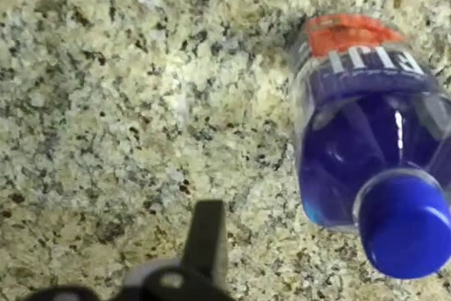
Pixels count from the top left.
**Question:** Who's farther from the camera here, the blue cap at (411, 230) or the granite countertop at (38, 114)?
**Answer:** The granite countertop

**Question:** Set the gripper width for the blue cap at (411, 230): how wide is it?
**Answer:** Roughly 29 millimeters

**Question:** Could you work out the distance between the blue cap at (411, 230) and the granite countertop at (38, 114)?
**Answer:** Roughly 257 millimeters

